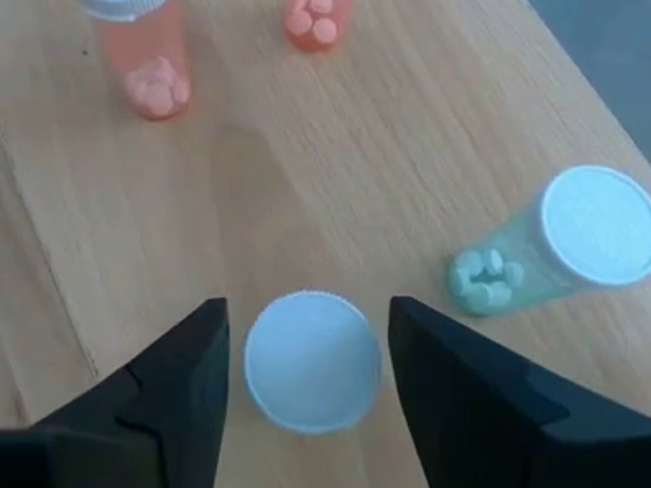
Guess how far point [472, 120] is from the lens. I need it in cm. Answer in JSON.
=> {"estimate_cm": 18.9}
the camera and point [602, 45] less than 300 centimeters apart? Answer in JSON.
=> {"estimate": true}
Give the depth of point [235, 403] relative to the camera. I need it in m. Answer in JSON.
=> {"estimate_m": 0.154}
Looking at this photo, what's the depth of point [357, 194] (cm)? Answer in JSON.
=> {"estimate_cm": 17.6}
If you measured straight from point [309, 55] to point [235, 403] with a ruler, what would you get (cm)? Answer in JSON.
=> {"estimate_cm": 11.9}
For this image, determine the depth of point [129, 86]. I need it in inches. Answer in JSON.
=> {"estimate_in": 6.3}
